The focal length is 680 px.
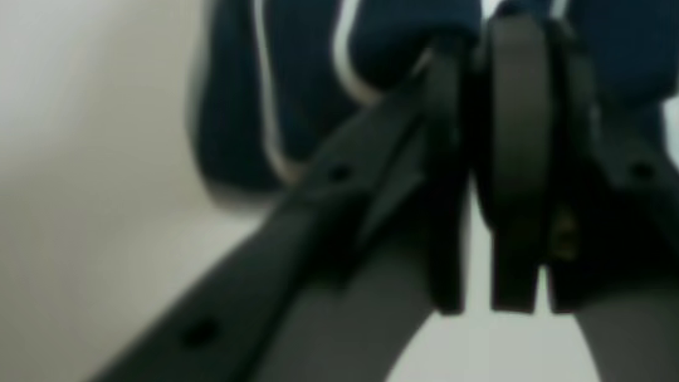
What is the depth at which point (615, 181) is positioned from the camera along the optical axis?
3.08 inches

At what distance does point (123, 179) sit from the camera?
0.266 metres

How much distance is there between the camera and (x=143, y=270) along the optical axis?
26.7 centimetres

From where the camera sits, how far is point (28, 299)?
293 mm

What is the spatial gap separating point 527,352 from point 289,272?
15.1 cm

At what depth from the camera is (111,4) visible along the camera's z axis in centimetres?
26.0

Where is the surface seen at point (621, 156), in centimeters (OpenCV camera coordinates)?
(3.6, -0.4, 8.3)

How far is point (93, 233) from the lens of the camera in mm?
275

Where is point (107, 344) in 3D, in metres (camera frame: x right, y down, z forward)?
(-0.079, 0.053, 0.278)

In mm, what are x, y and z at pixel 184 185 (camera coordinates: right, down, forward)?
(-51, -3, 254)

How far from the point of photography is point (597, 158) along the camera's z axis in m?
0.083

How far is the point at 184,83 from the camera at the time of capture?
0.813 ft

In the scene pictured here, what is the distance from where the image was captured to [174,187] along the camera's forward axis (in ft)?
0.843
